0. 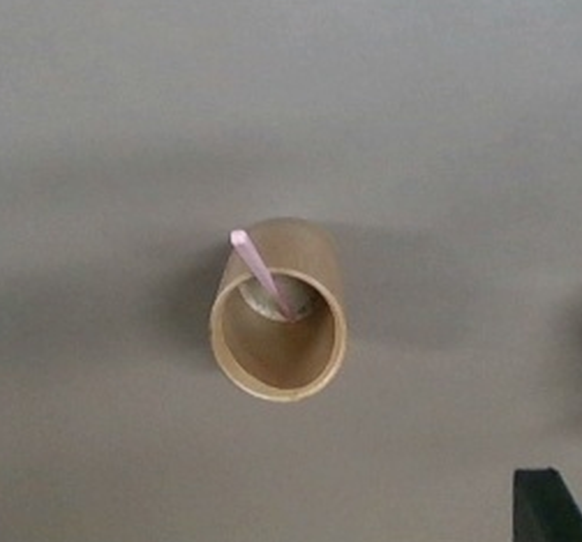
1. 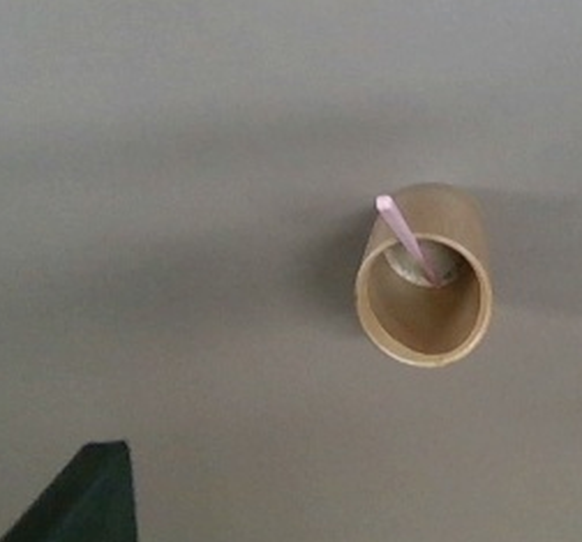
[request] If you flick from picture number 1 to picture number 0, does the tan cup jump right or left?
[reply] left
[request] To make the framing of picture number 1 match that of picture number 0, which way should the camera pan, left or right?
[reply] right
